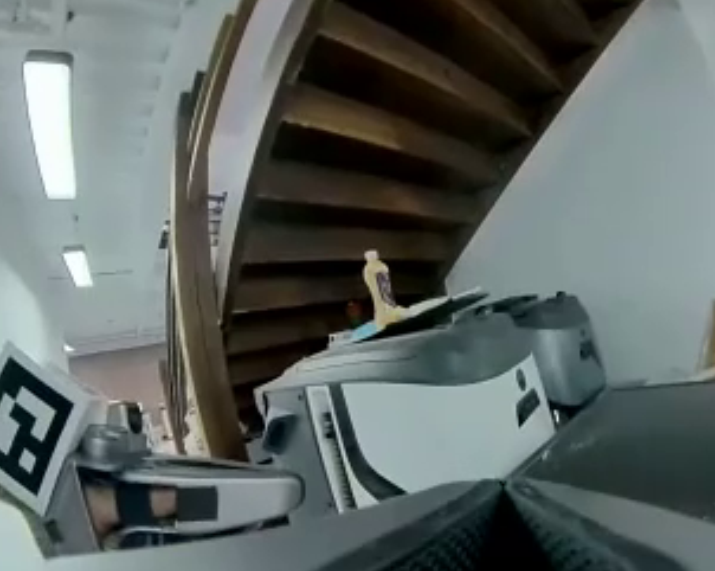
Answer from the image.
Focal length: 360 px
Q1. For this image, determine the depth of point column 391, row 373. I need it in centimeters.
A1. 67.4

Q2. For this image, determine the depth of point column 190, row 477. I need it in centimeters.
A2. 18.0

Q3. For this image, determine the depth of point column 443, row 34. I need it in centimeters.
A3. 116.6

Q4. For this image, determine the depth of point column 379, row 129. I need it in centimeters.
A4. 133.5

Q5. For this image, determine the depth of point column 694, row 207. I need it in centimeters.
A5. 103.3

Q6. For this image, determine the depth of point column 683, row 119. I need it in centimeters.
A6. 104.6

